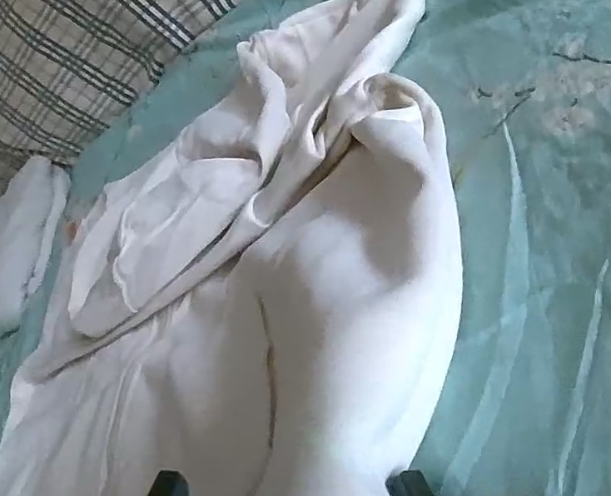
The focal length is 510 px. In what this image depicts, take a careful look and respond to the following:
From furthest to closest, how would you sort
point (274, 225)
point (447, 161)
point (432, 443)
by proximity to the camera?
point (274, 225) > point (447, 161) > point (432, 443)

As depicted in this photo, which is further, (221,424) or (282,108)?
(282,108)

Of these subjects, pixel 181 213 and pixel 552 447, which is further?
pixel 181 213

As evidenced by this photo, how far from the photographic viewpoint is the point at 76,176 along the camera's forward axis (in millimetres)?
776

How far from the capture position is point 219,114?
42.4cm

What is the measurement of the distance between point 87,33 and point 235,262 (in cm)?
52.0

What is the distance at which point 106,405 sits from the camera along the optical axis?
0.301 meters

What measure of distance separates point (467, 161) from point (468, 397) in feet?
0.300

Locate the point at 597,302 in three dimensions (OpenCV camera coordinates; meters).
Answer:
(0.071, 0.010, 0.111)

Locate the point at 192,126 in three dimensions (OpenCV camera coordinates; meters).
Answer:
(-0.097, -0.109, 0.439)

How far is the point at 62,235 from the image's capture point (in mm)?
704

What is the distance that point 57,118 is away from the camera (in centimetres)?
72.8

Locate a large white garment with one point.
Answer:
(275, 387)

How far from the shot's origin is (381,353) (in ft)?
0.431

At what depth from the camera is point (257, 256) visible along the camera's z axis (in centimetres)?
26.0

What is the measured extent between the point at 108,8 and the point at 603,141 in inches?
24.96

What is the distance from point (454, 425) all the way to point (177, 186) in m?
0.271

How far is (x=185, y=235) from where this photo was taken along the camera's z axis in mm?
318
